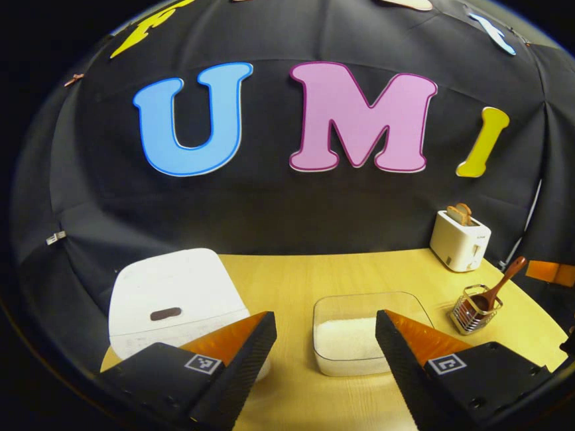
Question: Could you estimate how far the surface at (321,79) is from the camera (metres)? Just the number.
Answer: 0.368

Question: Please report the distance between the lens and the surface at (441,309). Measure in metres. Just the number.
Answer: 0.375

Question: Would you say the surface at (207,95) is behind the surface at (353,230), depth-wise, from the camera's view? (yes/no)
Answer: No.

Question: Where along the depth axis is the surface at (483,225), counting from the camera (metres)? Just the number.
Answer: 0.445

